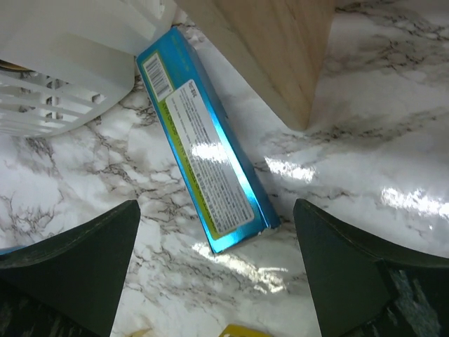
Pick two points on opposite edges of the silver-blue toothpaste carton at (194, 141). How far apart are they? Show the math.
Actual span ≈ 4.8 cm
Opposite edges: (173, 152), (228, 125)
Span in the image = √((228 − 173)² + (152 − 125)²) = 61 px
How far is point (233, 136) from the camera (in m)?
0.211
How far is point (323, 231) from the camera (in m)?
0.104
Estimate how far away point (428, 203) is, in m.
0.178
